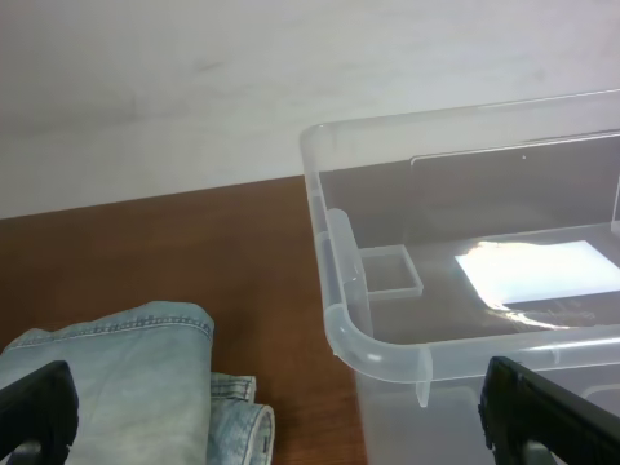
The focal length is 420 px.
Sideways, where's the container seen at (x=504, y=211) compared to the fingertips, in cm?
right by 20.9 cm

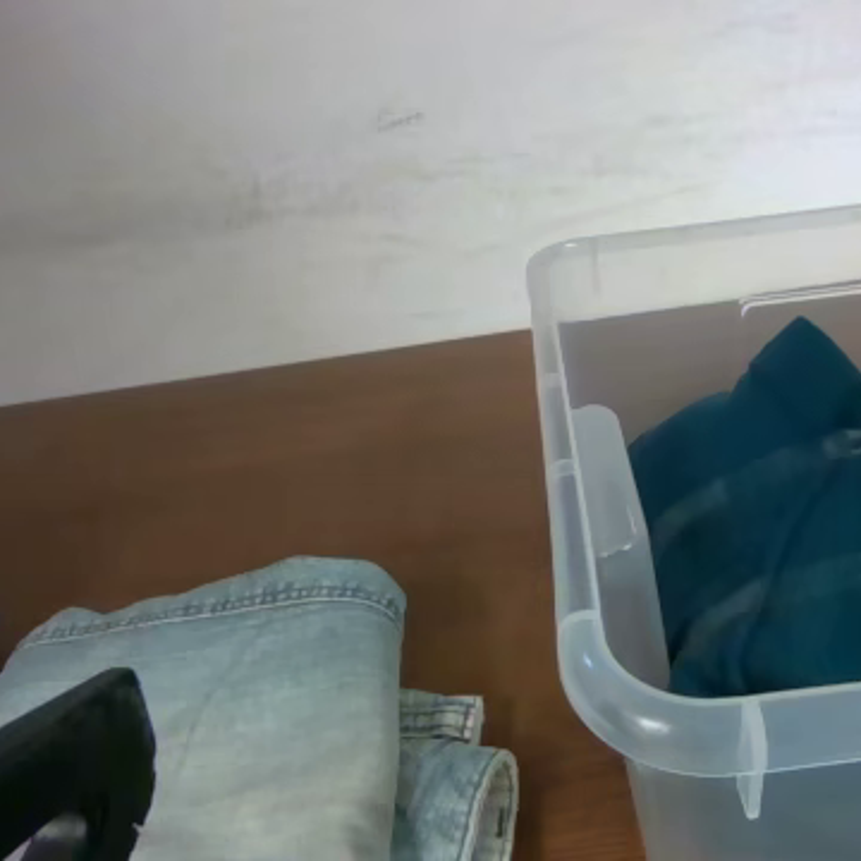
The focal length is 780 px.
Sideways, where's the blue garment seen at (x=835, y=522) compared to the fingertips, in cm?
right by 10.5 cm

